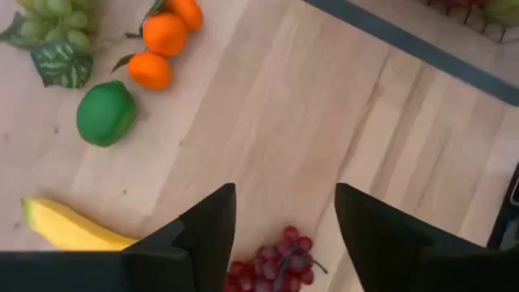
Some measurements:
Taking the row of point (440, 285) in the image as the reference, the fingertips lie above it.
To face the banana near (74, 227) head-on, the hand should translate 20.2 centimeters to the left and 11.1 centimeters down.
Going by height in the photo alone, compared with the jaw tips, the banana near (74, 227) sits lower.
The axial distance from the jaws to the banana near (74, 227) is 12.5 centimeters.
